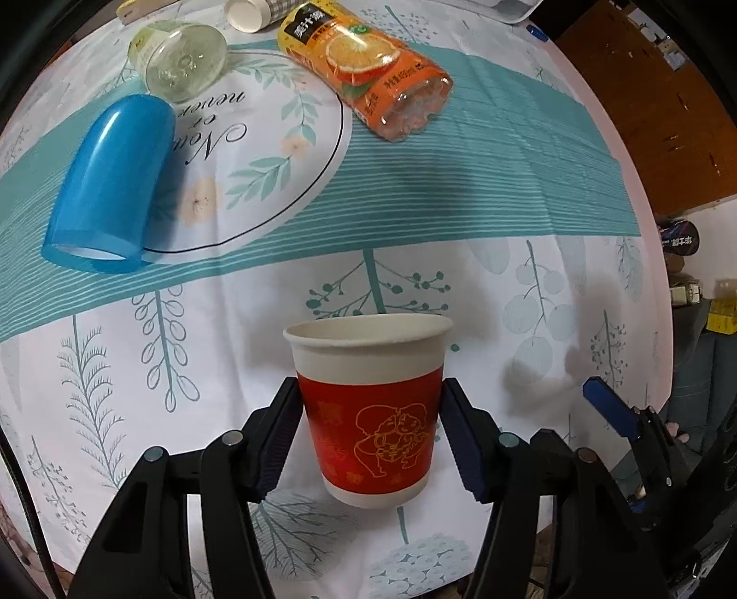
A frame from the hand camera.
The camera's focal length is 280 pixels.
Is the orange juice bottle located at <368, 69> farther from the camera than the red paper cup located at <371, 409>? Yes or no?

yes

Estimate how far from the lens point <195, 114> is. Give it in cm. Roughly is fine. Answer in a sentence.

The z-distance from the camera to point <195, 114> is 14 cm.

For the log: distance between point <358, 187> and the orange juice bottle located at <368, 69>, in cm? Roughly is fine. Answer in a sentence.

The distance of point <358, 187> from the orange juice bottle located at <368, 69> is about 8 cm.

